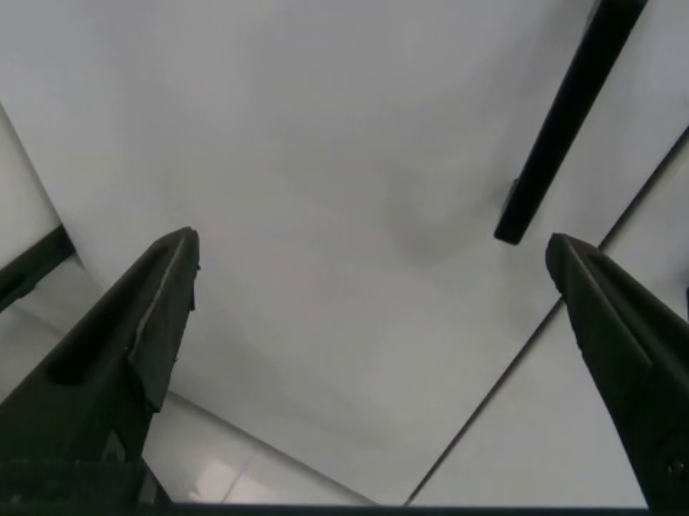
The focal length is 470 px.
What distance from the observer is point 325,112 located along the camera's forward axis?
0.778 feet

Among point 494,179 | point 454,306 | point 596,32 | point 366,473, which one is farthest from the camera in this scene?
point 366,473

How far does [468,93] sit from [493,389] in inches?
8.71

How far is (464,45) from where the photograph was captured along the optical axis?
0.184 meters

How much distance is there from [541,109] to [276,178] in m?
0.157

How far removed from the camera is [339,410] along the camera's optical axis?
1.531 ft

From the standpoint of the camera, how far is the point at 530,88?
0.603 ft

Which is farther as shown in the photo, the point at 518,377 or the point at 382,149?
the point at 518,377

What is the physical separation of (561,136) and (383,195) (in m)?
0.102

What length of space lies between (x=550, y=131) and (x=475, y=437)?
11.22 inches

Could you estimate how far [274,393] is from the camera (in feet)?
1.681

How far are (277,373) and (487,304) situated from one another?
10.60 inches

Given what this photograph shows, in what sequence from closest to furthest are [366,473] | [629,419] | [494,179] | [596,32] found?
1. [629,419]
2. [596,32]
3. [494,179]
4. [366,473]

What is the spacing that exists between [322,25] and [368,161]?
0.070 meters

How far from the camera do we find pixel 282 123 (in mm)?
254

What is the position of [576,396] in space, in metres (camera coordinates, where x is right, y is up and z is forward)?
(0.145, -0.086, 0.292)

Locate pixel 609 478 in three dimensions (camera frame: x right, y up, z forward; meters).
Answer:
(0.189, -0.158, 0.334)

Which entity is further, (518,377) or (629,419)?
(518,377)

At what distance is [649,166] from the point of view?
0.183 meters

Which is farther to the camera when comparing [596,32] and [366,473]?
[366,473]

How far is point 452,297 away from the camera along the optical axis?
0.287 m

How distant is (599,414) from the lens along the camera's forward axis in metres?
0.293

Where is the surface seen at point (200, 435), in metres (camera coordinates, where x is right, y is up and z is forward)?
(-0.199, -0.243, 0.639)
